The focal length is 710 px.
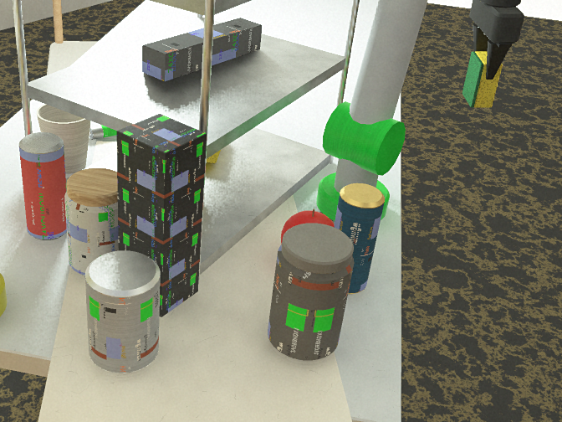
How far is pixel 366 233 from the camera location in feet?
2.764

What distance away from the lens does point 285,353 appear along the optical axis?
78.0 centimetres

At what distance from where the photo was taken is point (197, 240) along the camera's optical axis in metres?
0.820

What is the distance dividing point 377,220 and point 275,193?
0.243 metres

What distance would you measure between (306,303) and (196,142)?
20.2 centimetres

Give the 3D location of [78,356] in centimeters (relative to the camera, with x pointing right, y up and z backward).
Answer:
(-21.6, -15.4, -75.3)

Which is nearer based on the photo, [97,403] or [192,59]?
[97,403]

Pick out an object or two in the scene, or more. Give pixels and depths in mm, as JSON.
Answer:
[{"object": "jar", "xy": [310, 290], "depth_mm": 728}, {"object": "box", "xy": [189, 48], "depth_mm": 951}, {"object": "can", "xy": [360, 227], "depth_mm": 836}]

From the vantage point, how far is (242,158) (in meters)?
1.131

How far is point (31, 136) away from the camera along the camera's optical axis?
87.3cm

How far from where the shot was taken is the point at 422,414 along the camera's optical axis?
1817 millimetres

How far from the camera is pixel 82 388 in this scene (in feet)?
2.351

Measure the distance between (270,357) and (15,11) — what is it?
0.501 meters

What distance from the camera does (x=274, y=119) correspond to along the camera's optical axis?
1309mm

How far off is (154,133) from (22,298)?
26.1 cm

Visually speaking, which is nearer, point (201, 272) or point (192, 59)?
point (201, 272)

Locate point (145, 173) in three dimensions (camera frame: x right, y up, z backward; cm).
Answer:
(-14.0, 3.9, -73.5)
